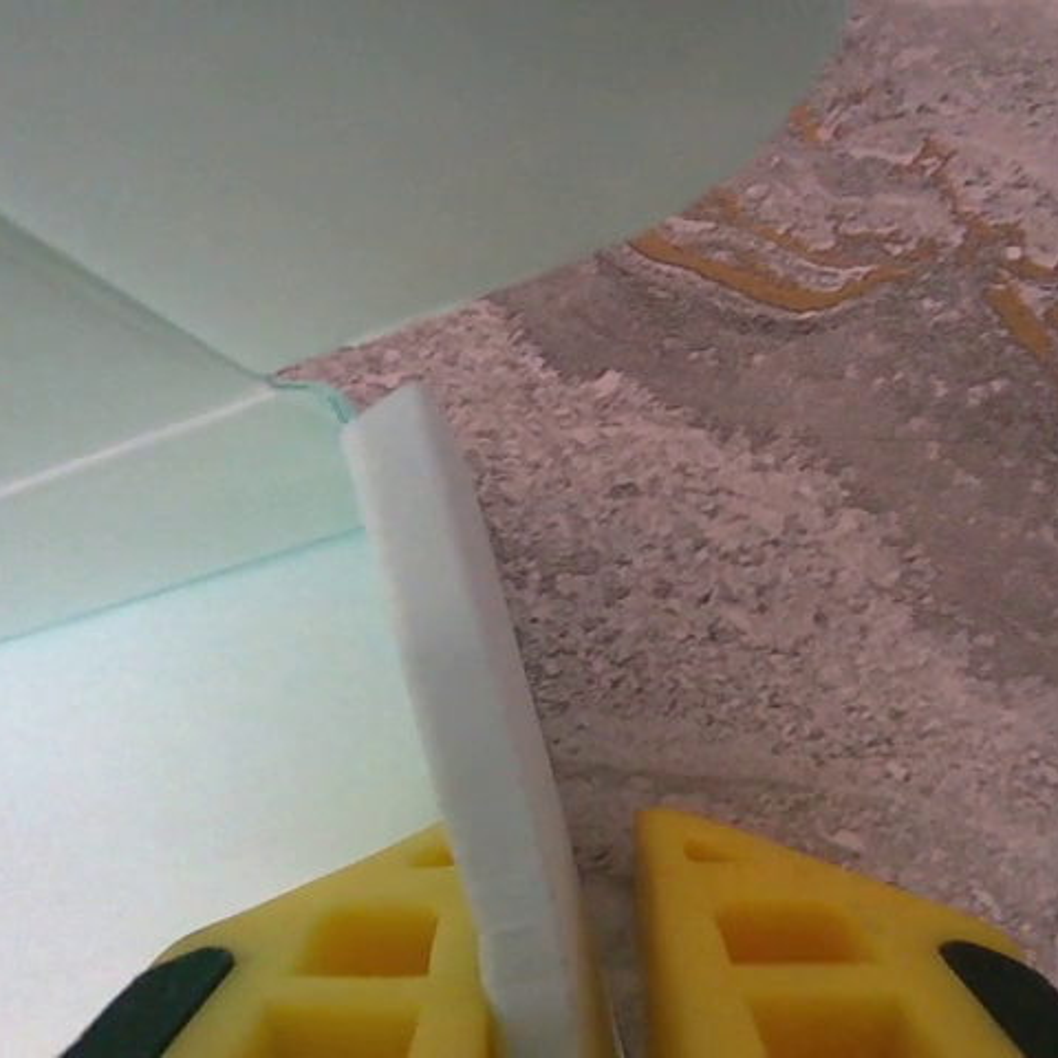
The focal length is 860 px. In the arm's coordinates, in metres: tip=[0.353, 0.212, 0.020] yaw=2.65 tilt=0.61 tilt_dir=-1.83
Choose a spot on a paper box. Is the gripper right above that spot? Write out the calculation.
Paper box: pixel (148, 684)
Spot straight below the gripper: (595, 847)
Offset right in the image ≈ -0.058 m
Offset up in the image ≈ 0.019 m
Image right, in the arm's axes = (cos(yaw), sin(yaw)) = (cos(2.65), sin(2.65)) = (-0.882, 0.472)
Image up, in the arm's axes = (-sin(yaw), cos(yaw)) = (-0.472, -0.882)
Move = offset right × image right + offset up × image up = -0.058 × (-0.882, 0.472) + 0.019 × (-0.472, -0.882) = (0.042, -0.044) m
New position = tip + move = (0.353, 0.212) + (0.042, -0.044) = (0.395, 0.168) m
Length of the move = √(0.042² + (-0.044)²) = 0.061 m
Lined up (within 0.02 m)? 0.061 ≥ 0.02, so no
